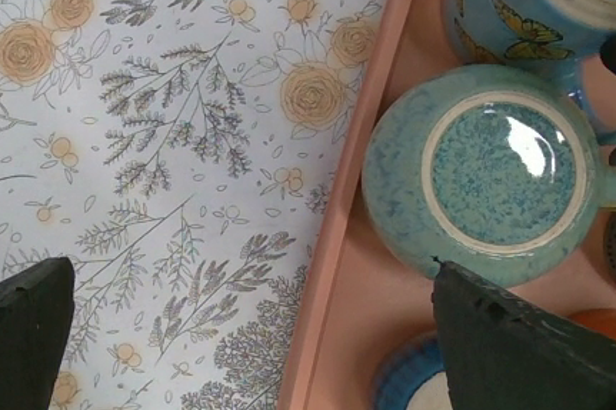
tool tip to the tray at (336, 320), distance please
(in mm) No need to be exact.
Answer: 210
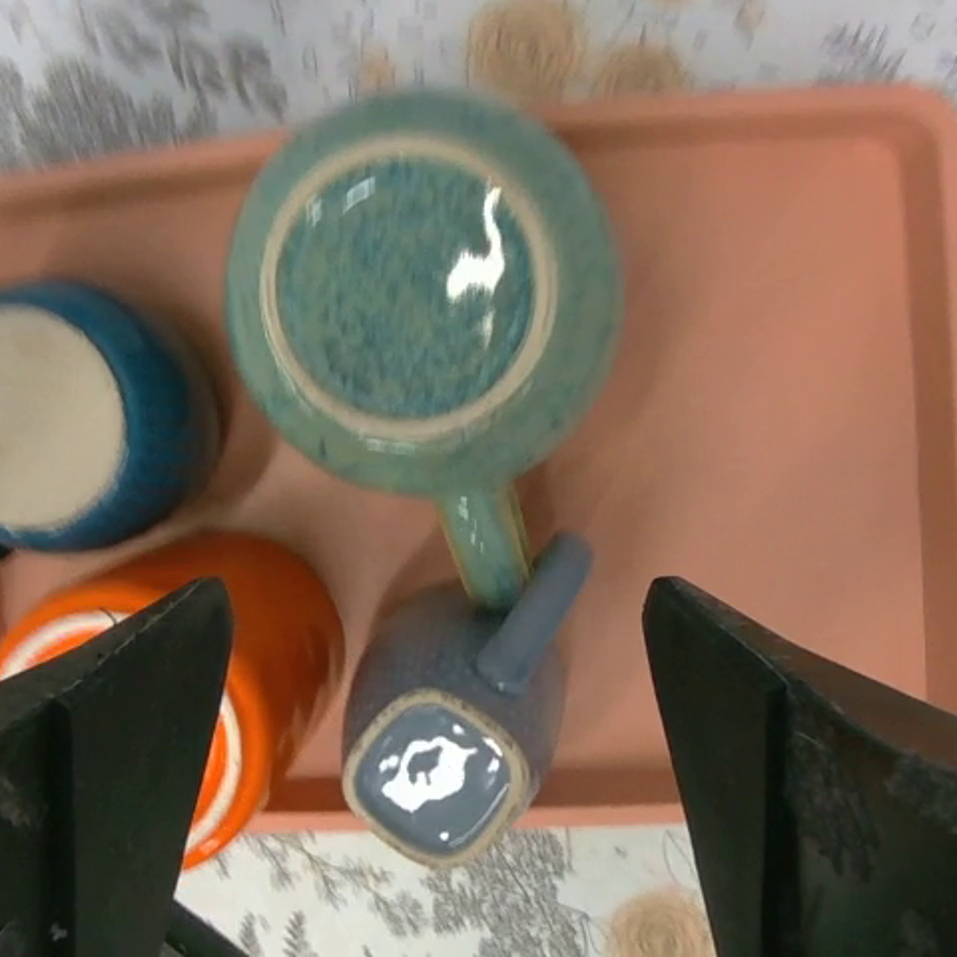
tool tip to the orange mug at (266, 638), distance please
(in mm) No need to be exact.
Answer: 100
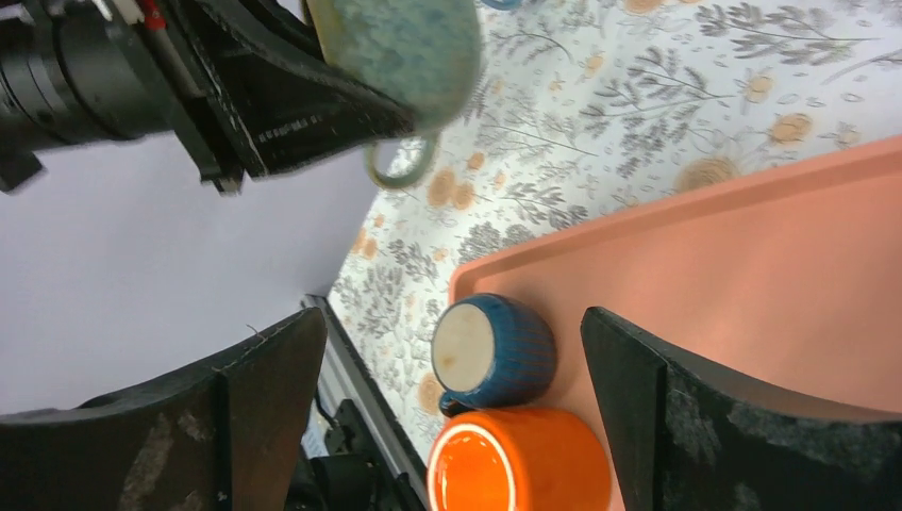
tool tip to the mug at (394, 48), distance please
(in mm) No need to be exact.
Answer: 140
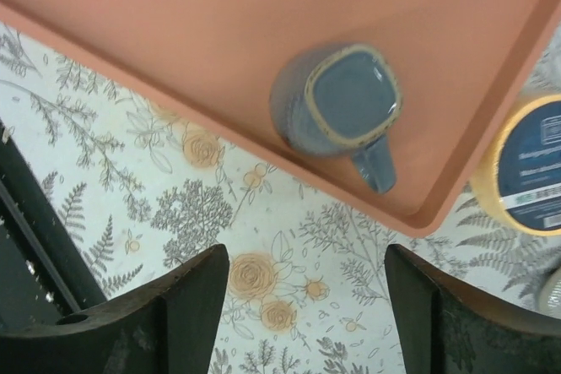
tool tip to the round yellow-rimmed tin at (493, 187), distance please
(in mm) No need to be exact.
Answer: 178
